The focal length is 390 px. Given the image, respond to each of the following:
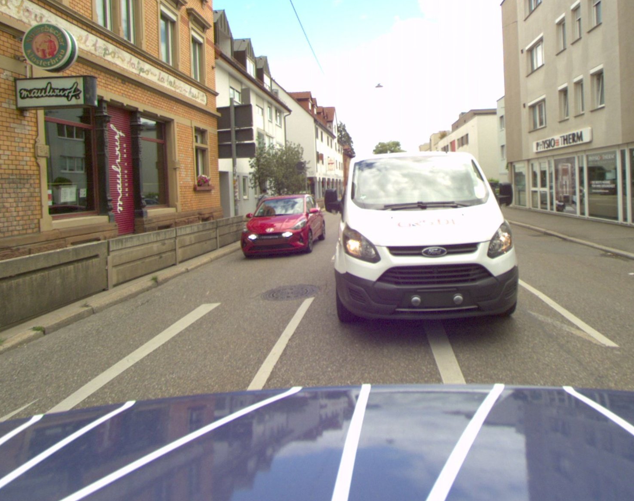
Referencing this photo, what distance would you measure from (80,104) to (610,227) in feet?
44.7

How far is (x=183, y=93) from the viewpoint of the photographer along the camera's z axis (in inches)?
493

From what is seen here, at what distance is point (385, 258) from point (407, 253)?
0.70ft

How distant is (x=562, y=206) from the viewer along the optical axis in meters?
15.4

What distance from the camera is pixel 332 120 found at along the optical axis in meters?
56.6

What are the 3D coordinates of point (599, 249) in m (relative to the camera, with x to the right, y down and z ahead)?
(6.78, 0.01, 8.72)

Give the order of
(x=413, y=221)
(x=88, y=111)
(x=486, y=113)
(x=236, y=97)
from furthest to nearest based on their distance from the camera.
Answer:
(x=486, y=113) > (x=236, y=97) > (x=88, y=111) > (x=413, y=221)

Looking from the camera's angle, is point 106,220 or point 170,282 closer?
point 170,282

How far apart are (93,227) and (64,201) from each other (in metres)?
0.75

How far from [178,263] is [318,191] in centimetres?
3567

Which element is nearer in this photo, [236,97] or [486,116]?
[236,97]

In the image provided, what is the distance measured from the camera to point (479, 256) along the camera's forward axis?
3478 mm

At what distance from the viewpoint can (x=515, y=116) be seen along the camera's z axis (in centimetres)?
1919

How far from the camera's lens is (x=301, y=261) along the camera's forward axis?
9.63 metres

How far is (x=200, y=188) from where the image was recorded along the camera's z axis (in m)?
13.7

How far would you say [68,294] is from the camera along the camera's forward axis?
6130mm

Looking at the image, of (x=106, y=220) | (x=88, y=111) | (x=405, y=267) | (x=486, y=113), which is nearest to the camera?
(x=405, y=267)

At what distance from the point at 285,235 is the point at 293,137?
3487 centimetres

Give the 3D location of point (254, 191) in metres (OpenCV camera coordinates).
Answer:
(-3.85, -3.91, 25.75)

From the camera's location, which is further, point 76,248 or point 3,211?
point 76,248

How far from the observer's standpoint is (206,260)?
33.7ft

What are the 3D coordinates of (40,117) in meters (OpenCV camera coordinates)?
(-4.70, -2.35, 7.19)

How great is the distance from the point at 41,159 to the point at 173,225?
4646 mm
